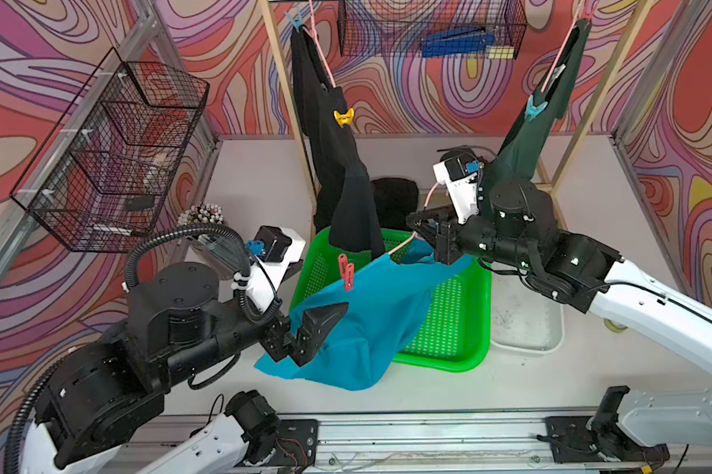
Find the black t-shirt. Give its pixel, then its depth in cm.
(350, 208), 68.1 cm
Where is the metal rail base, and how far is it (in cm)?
(396, 462), 74.3 cm
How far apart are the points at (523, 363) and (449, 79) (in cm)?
70.0
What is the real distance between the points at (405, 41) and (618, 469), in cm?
97.1
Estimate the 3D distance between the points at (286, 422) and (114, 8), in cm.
86.4
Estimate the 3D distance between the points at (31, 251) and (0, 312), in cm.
9.1
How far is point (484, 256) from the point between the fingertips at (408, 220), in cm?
14.4
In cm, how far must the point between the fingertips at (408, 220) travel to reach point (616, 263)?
29.8
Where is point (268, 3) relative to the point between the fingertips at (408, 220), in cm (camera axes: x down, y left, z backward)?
-32.5, 20.7, 4.6
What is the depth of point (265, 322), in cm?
47.3
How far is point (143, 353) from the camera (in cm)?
38.6
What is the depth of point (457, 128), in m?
1.258
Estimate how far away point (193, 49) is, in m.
1.037
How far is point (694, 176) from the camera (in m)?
0.962
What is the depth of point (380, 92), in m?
1.166
